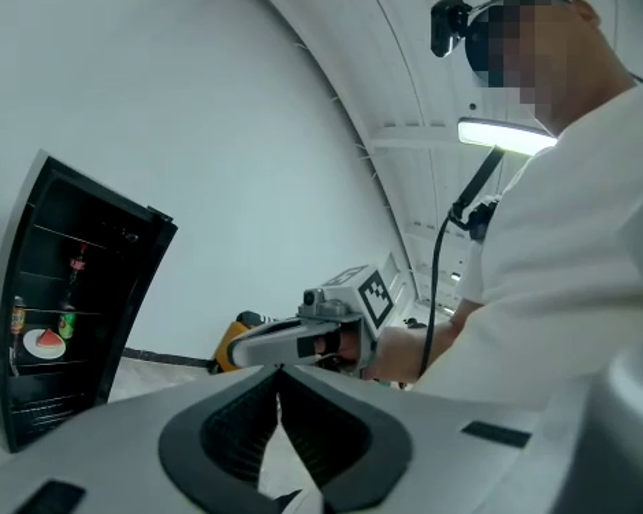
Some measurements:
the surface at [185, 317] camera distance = 118 cm.
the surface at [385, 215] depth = 280 cm.
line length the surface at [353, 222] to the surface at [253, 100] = 154 cm.
